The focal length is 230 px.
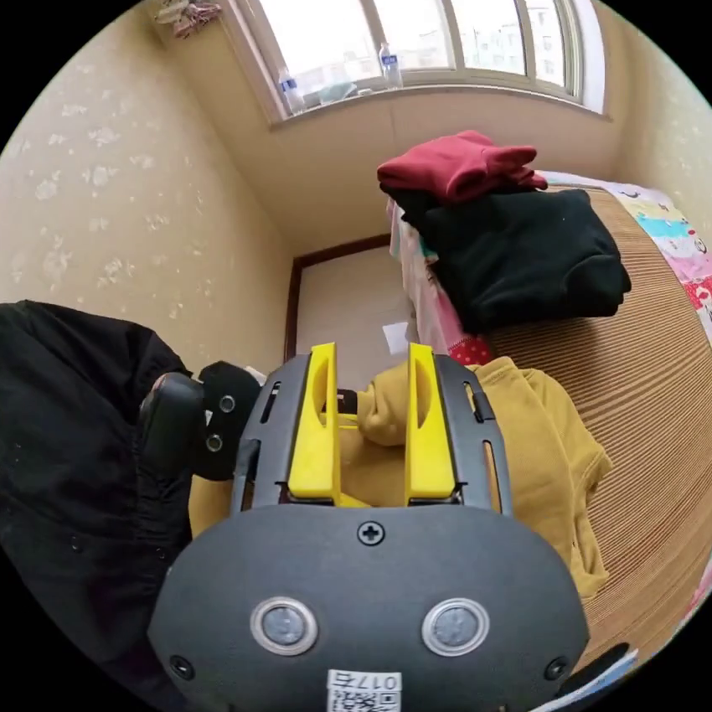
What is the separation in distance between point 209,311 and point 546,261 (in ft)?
3.047

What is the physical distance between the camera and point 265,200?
1.144 metres

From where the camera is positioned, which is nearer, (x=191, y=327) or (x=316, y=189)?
(x=191, y=327)

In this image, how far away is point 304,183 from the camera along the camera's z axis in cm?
108.6

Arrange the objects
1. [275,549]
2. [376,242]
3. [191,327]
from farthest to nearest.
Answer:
[376,242] > [191,327] > [275,549]

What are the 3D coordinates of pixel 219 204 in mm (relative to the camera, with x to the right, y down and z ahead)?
(-608, -650, 799)

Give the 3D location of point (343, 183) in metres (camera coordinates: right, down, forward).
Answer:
(-0.086, -0.961, 1.098)

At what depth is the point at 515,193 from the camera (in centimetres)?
28.8

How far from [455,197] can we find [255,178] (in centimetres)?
122.7

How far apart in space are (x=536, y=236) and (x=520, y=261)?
6.0cm

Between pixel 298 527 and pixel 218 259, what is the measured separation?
1015mm

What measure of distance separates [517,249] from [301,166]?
1.230 meters

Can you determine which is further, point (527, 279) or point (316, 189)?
point (316, 189)

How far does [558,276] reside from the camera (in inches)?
9.52

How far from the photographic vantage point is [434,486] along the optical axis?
59mm

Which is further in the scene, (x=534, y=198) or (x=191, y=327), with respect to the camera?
(x=191, y=327)

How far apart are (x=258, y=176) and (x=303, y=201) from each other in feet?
1.004

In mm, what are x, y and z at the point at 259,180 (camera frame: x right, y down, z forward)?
(-551, -960, 1022)

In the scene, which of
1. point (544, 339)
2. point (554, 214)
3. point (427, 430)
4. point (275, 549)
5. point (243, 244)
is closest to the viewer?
point (275, 549)

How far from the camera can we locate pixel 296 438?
75 mm

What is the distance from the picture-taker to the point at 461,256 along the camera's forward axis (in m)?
0.326

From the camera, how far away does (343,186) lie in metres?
1.117

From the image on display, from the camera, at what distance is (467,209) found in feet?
1.040
